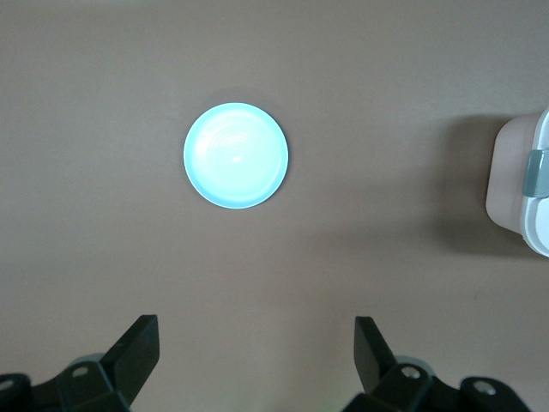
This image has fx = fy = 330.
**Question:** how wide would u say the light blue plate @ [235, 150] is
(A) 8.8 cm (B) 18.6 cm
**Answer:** B

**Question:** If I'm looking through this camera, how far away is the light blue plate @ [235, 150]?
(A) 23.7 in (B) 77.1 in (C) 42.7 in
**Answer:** A

